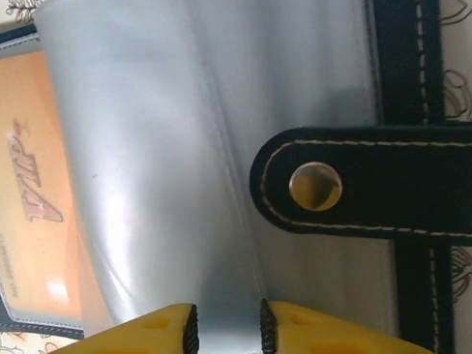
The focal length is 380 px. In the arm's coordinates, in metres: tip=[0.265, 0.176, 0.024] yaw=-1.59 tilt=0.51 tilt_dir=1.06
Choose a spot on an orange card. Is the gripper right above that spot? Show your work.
Orange card: pixel (11, 195)
Spot straight below the gripper: (234, 314)
Gap right in the picture ≈ -0.078 m
Gap up in the picture ≈ 0.024 m
Picture right, in the arm's axes = (cos(yaw), sin(yaw)) = (cos(-1.59), sin(-1.59)) = (-0.019, -1.000)
Picture up, in the arm's axes = (-sin(yaw), cos(yaw)) = (1.000, -0.019)
Move = gap right · picture right + gap up · picture up = -0.078 · (-0.019, -1.000) + 0.024 · (1.000, -0.019) = (0.025, 0.078) m
Target = tip + move = (0.265, 0.176) + (0.025, 0.078) = (0.290, 0.254) m
Length of the move = √(0.025² + 0.078²) = 0.082 m
Lined up (within 0.02 m)? 0.082 ≥ 0.02, so no
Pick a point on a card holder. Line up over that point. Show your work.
Card holder: pixel (203, 136)
Spot straight below the gripper: (234, 314)
Gap right in the picture ≈ -0.005 m
Gap up in the picture ≈ 0.045 m
Picture right, in the arm's axes = (cos(yaw), sin(yaw)) = (cos(-1.59), sin(-1.59)) = (-0.019, -1.000)
Picture up, in the arm's axes = (-sin(yaw), cos(yaw)) = (1.000, -0.019)
Move = gap right · picture right + gap up · picture up = -0.005 · (-0.019, -1.000) + 0.045 · (1.000, -0.019) = (0.045, 0.004) m
Target = tip + move = (0.265, 0.176) + (0.045, 0.004) = (0.310, 0.180) m
Length of the move = √(0.045² + 0.004²) = 0.045 m
Already lined up (within 0.02 m)? 0.045 ≥ 0.02, so no
